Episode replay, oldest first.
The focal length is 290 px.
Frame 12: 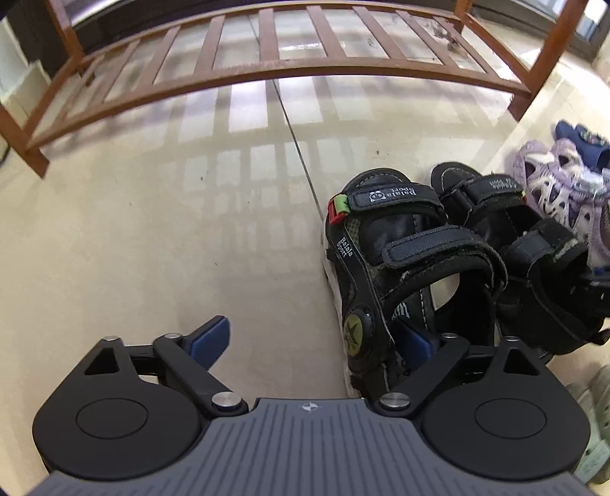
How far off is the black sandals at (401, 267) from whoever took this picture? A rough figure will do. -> About 13 centimeters from the camera.
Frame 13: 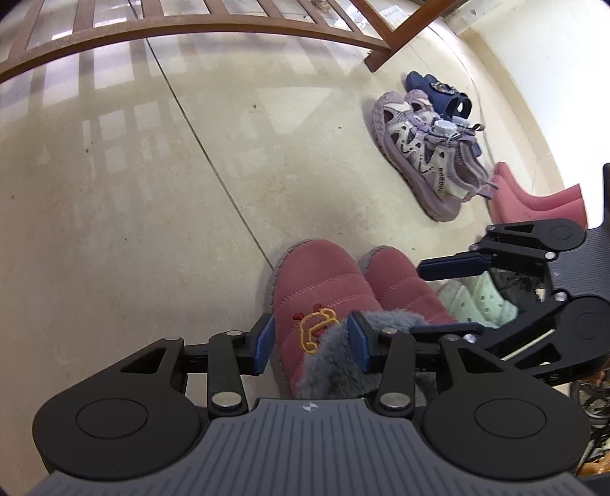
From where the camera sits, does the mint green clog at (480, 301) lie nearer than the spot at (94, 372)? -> no
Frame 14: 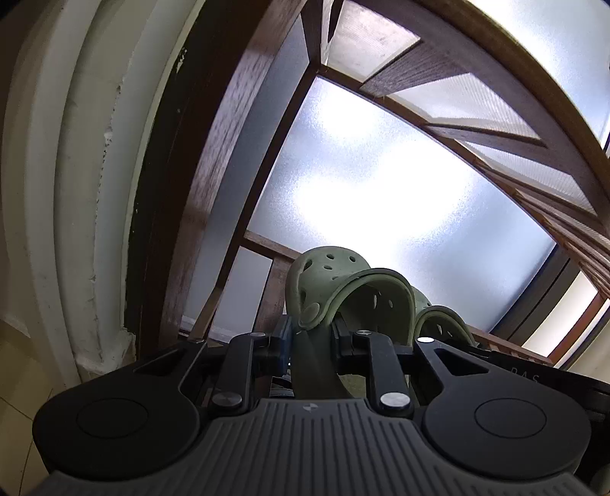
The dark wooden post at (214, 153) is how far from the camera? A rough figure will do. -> About 7 centimeters from the camera.
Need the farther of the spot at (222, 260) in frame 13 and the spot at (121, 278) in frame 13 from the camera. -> Probably the spot at (222, 260) in frame 13.
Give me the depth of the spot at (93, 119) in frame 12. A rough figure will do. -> The camera is 23 centimeters from the spot at (93, 119) in frame 12.
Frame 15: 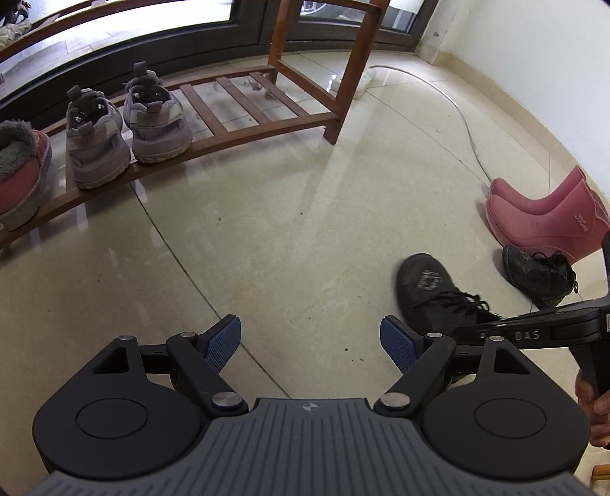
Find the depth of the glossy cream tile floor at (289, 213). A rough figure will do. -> It's about 37 centimeters away.
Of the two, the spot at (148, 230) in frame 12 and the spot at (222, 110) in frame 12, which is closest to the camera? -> The nearer one is the spot at (148, 230) in frame 12.
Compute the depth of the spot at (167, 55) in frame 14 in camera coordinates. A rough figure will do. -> Somewhere near 25 centimeters.
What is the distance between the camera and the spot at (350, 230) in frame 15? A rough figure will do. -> Around 38 centimeters.
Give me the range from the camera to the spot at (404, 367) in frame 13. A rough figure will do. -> Somewhere near 7 centimeters.
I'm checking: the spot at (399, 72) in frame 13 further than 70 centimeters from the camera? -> no
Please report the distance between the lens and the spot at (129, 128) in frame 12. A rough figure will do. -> 29 centimeters.
